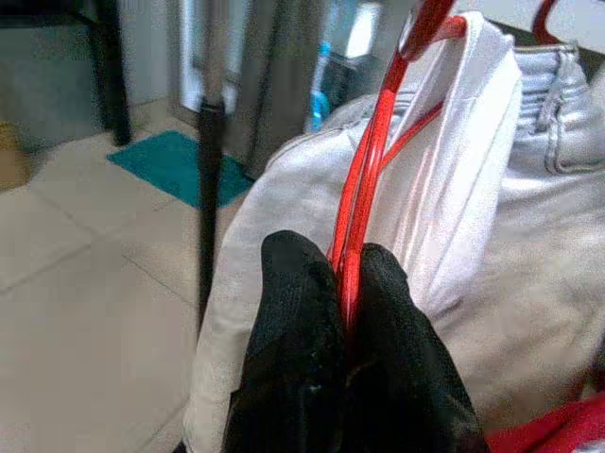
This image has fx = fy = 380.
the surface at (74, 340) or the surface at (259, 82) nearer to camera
the surface at (74, 340)
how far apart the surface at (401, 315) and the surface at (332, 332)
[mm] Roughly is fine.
roughly 13 mm
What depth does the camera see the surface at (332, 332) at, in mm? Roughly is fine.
roughly 63 mm
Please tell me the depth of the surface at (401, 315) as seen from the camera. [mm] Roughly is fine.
roughly 66 mm
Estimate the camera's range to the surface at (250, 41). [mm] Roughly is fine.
roughly 1029 mm
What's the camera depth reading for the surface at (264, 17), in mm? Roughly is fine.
roughly 979 mm
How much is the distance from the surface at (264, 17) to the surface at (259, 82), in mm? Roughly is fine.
roughly 165 mm
